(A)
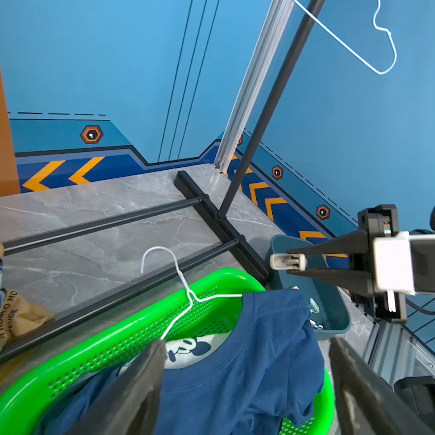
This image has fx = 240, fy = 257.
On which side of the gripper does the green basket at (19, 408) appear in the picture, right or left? left
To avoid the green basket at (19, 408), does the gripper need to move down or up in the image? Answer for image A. up
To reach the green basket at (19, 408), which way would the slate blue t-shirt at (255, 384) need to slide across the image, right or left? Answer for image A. left
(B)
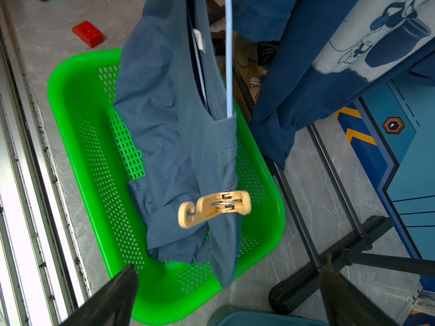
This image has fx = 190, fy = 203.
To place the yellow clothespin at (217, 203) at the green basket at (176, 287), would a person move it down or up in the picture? down
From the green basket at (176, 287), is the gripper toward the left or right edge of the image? right
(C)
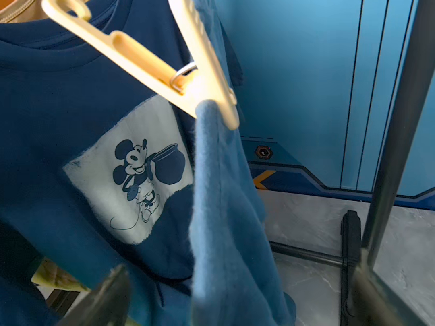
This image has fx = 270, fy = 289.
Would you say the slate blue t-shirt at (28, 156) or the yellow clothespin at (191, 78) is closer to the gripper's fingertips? the yellow clothespin
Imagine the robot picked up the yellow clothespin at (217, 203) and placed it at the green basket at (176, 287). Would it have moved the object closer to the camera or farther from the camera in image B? farther
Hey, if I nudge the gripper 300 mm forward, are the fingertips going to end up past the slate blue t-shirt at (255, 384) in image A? yes
